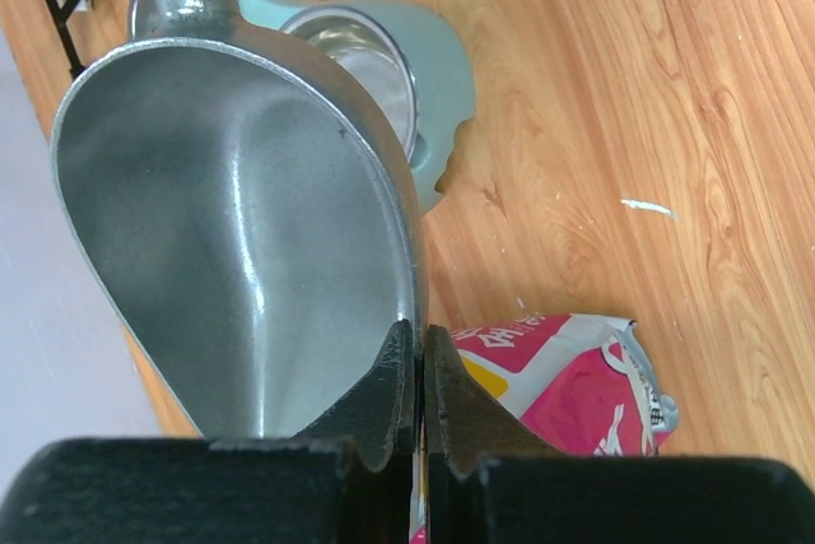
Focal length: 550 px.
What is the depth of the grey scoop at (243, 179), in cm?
13.0
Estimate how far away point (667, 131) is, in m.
0.315
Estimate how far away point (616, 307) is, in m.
0.352
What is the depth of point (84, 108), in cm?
11.1
